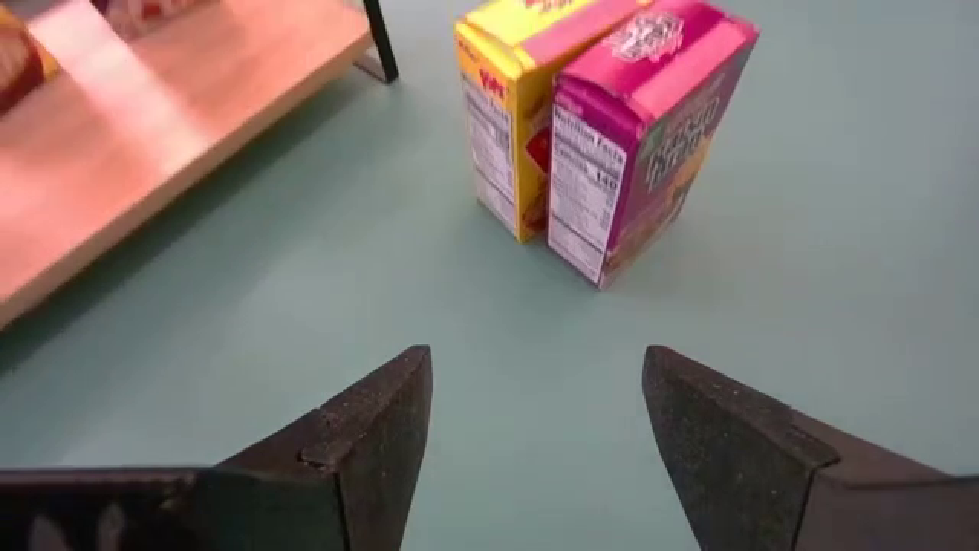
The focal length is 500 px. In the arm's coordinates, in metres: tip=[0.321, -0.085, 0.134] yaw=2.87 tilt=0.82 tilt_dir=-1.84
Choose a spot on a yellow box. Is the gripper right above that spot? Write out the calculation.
Yellow box: at (522, 37)
Where the gripper would land: (517, 458)
Error right in the image ≈ 0.000 m
Error up in the image ≈ 0.134 m
Image right, in the arm's axes = (cos(yaw), sin(yaw)) = (cos(2.87), sin(2.87)) = (-0.963, 0.268)
Image up, in the arm's axes = (-sin(yaw), cos(yaw)) = (-0.268, -0.963)
Move = error right × image right + error up × image up = 0.000 × (-0.963, 0.268) + 0.134 × (-0.268, -0.963) = (-0.036, -0.129) m
New position = tip + move = (0.321, -0.085) + (-0.036, -0.129) = (0.285, -0.214) m
Length of the move = √((-0.036)² + (-0.129)²) = 0.134 m
Lined up (within 0.02 m)? 0.134 ≥ 0.02, so no
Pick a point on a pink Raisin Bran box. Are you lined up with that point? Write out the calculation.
Pink Raisin Bran box: at (644, 91)
Where the gripper would land: (517, 458)
Error right in the image ≈ 0.041 m
Error up in the image ≈ 0.102 m
Image right, in the arm's axes = (cos(yaw), sin(yaw)) = (cos(2.87), sin(2.87)) = (-0.963, 0.268)
Image up, in the arm's axes = (-sin(yaw), cos(yaw)) = (-0.268, -0.963)
Move = error right × image right + error up × image up = 0.041 × (-0.963, 0.268) + 0.102 × (-0.268, -0.963) = (-0.067, -0.087) m
New position = tip + move = (0.321, -0.085) + (-0.067, -0.087) = (0.254, -0.172) m
Length of the move = √((-0.067)² + (-0.087)²) = 0.110 m
Lined up (within 0.02 m)? 0.110 ≥ 0.02, so no
